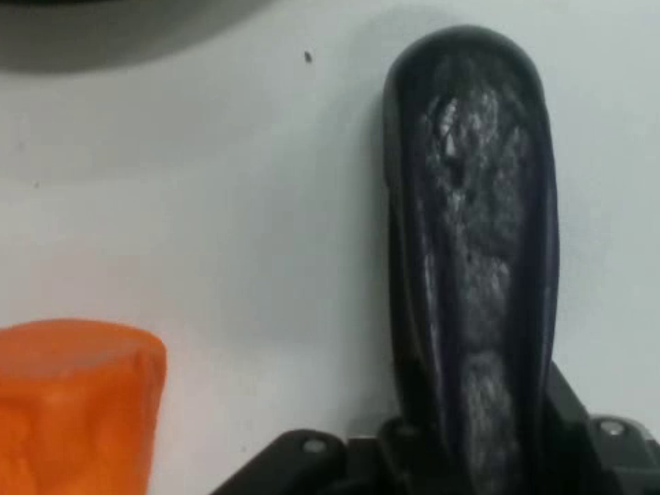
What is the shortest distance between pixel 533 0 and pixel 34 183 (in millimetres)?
137

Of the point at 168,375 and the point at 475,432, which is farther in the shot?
the point at 168,375

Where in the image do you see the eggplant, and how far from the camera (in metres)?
[476,269], 0.162 metres

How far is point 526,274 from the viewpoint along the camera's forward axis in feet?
0.53

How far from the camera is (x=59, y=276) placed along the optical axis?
0.22 m

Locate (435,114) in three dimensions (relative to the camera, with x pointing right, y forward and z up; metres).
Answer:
(0.021, 0.168, 0.027)

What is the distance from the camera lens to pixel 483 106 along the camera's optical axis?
169 mm

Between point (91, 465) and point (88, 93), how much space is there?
94 millimetres

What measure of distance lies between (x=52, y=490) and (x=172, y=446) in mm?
38

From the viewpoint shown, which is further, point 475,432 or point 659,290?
point 659,290

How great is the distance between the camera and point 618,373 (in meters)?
0.21

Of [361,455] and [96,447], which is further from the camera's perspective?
[96,447]

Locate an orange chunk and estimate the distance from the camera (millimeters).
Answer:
(34, 436), 183 millimeters

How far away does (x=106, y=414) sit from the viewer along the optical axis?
0.19 m

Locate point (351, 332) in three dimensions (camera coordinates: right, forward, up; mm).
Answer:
(6, 216, -22)

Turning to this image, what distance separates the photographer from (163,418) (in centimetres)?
21.9

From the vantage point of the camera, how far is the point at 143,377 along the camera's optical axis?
0.20 metres

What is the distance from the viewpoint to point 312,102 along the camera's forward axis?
0.22 metres

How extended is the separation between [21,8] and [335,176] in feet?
0.30
